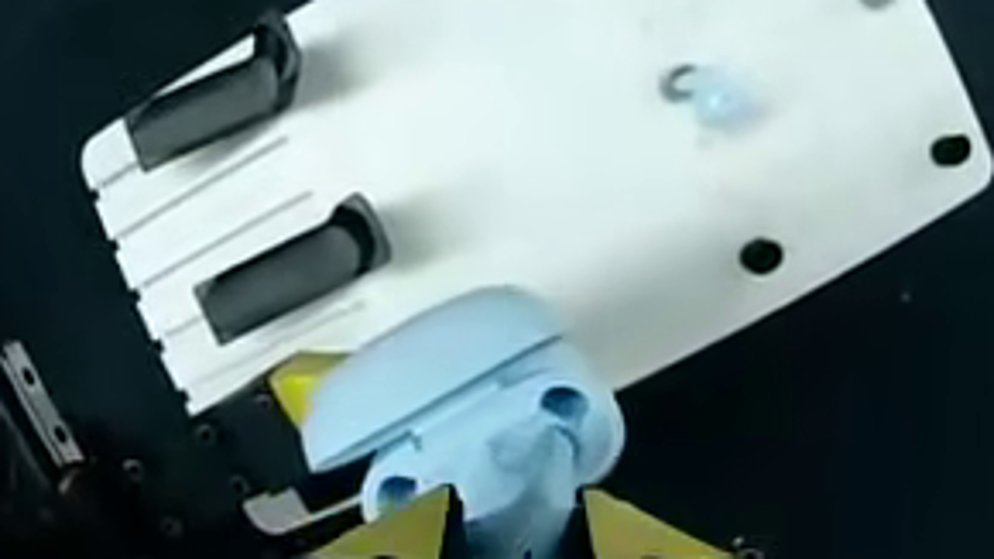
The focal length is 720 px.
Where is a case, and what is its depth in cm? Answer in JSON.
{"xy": [474, 426], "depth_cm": 11.1}
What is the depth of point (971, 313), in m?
0.231
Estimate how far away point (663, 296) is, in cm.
22.7
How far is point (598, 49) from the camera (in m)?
0.224
